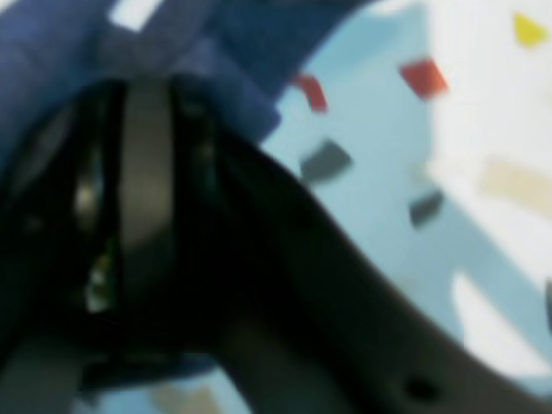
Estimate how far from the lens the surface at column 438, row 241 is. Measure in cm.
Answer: 14 cm
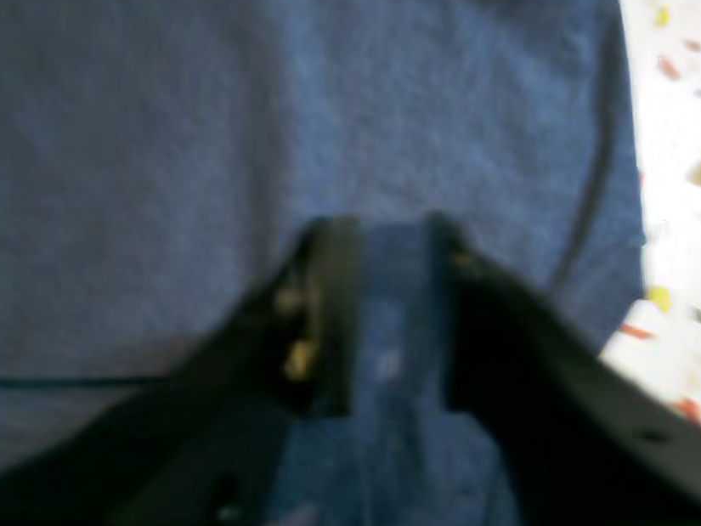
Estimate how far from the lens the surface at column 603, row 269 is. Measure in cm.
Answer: 18 cm
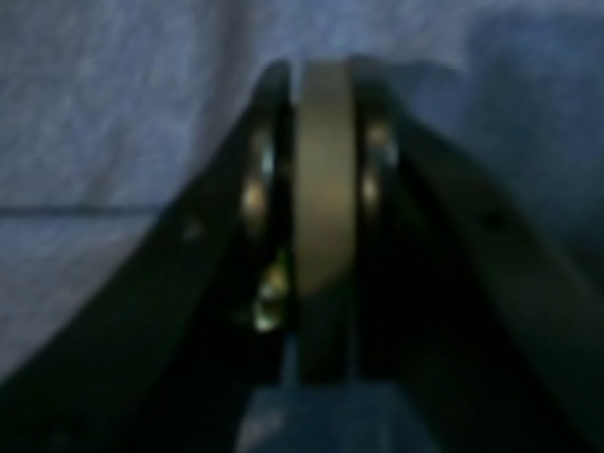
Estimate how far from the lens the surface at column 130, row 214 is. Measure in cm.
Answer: 18 cm
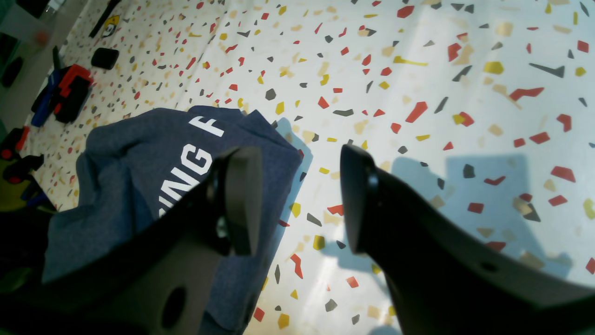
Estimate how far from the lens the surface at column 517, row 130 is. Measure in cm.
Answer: 19 cm
